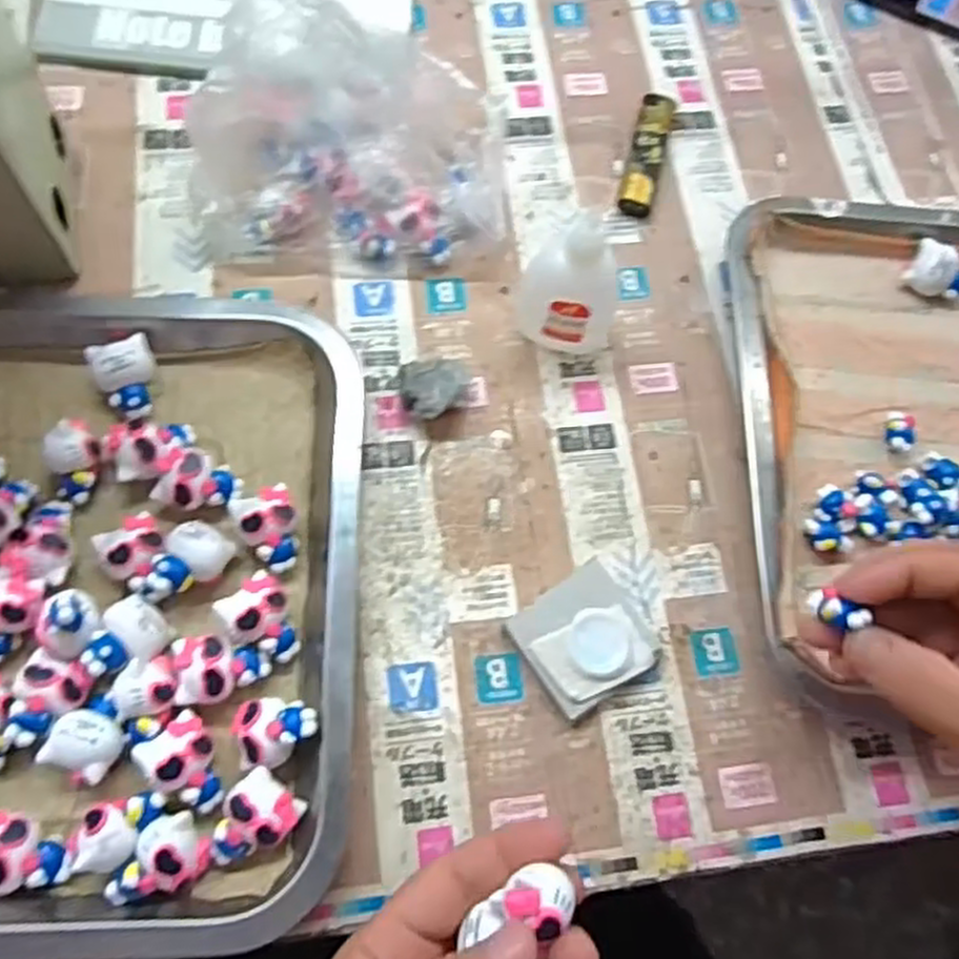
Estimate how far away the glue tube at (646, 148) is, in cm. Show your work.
Edges: (663, 95), (630, 217)
Real size ≈ 7.0 cm
Size in the image = √((663 - 630)² + (217 - 95)²) = 126 px
Focal length ≈ 830 px
Depth = focal length × real size / size in the image = 830 × 7.0 / 126 = 46.1 cm
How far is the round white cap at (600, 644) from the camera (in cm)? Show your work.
Edges: (600, 608), (600, 681)
Real size ≈ 3.0 cm
Size in the image = 681 - 608 = 73 px
Depth = focal length × real size / size in the image = 830 × 3.0 / 73 = 34.1 cm
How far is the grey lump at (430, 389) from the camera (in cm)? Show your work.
Edges: (398, 389), (469, 389)
Real size ≈ 3.3 cm
Size in the image = 469 - 398 = 71 px
Depth = focal length × real size / size in the image = 830 × 3.3 / 71 = 38.6 cm
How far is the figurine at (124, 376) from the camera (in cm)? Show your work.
Edges: (113, 340), (140, 419)
Real size ≈ 3.7 cm
Size in the image = √((140 - 113)² + (419 - 340)²) = 83 px
Depth = focal length × real size / size in the image = 830 × 3.7 / 83 = 37.0 cm
